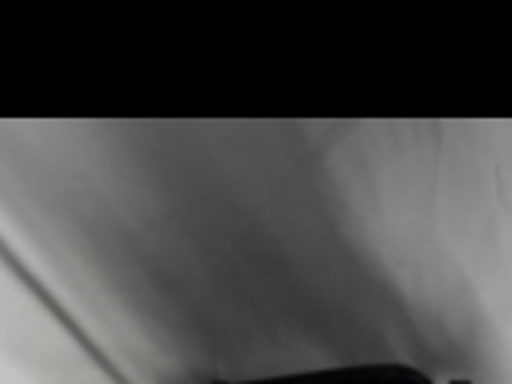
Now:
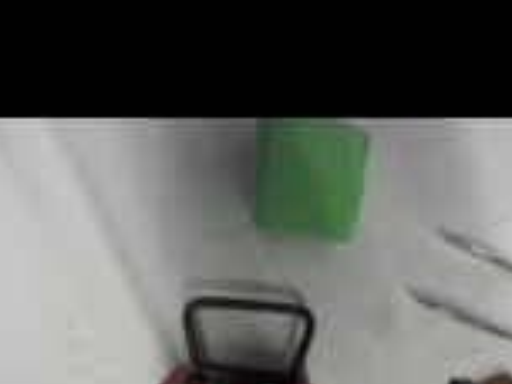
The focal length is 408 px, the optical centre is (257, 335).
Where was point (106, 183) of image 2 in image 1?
out of view
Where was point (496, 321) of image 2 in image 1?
out of view
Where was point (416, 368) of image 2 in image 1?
out of view
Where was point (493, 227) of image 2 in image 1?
out of view
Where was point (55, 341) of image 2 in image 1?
out of view
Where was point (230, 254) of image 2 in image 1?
out of view
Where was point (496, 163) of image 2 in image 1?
out of view
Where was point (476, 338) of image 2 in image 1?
out of view
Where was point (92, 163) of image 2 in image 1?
out of view
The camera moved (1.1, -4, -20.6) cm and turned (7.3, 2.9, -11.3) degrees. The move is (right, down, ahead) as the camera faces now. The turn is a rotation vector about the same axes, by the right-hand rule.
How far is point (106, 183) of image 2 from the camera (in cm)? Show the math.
In image 1: out of view, so can't triangulate
Depth by eye ≈ 32.9 cm
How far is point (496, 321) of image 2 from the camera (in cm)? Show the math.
In image 1: out of view, so can't triangulate
Depth by eye ≈ 35.7 cm
